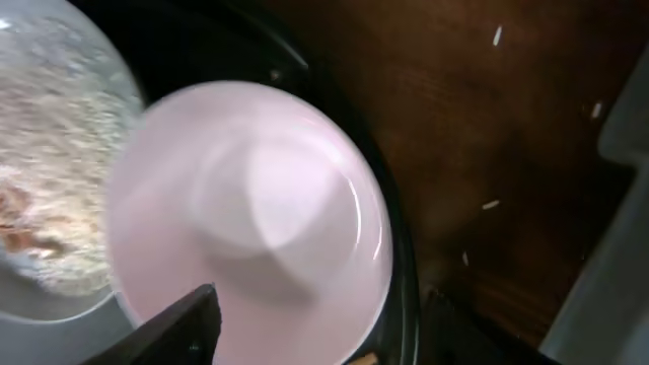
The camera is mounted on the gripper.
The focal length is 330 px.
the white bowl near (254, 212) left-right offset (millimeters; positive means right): -36
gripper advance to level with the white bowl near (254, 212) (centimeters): 8.1
